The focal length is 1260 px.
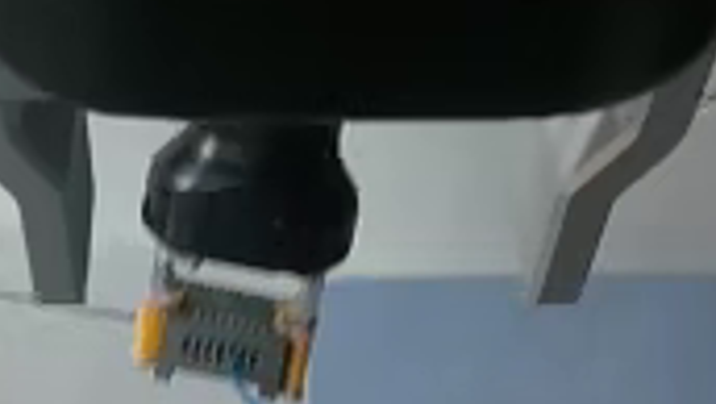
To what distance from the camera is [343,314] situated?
3.576 feet

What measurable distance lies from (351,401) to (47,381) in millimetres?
265

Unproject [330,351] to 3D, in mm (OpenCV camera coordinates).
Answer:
(-22, 125, 1053)

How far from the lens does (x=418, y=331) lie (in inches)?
42.47

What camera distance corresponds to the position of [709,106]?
1315 mm

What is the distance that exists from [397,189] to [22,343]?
44.1cm

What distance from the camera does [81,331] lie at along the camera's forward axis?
3.488 feet

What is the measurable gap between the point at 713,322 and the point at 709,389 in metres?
0.087

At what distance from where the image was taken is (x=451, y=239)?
1.329 meters

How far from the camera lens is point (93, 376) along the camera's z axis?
1.066 metres

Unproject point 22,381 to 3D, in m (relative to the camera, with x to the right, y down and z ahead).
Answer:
(-0.286, 0.154, 1.057)

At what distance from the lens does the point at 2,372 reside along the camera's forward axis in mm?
1053

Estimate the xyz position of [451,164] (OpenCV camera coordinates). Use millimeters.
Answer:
(95, -38, 1324)

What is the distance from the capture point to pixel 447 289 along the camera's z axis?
3.696 ft

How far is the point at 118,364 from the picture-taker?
3.505 feet
